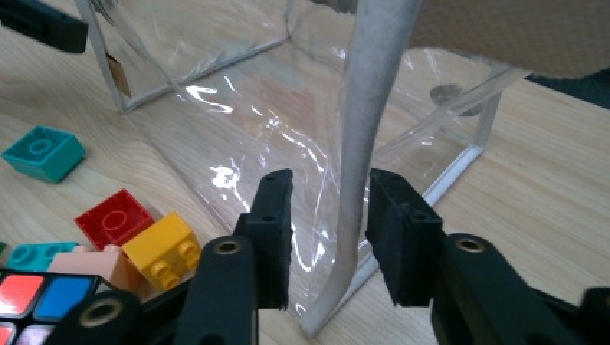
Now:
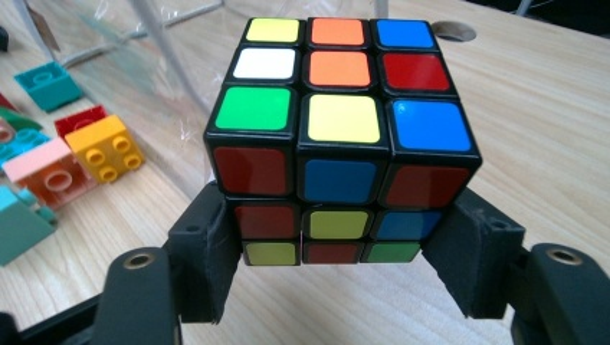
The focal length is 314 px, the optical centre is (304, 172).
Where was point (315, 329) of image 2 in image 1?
out of view
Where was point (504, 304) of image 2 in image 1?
on the gripper
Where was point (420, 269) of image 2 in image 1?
out of view
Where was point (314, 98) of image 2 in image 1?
out of view
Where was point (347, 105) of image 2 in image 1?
out of view
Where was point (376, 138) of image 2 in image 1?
out of view
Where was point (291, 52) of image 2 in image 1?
out of view
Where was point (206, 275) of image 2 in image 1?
on the gripper
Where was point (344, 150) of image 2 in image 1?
out of view
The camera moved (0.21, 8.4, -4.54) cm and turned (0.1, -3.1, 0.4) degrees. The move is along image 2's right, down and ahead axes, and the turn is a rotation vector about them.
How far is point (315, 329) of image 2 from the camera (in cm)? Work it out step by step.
In image 1: out of view, so can't triangulate
Depth by eye ~ 14.7 cm
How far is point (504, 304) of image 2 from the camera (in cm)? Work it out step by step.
In image 1: it moves with the camera, so can't triangulate
Depth by eye ~ 7.0 cm
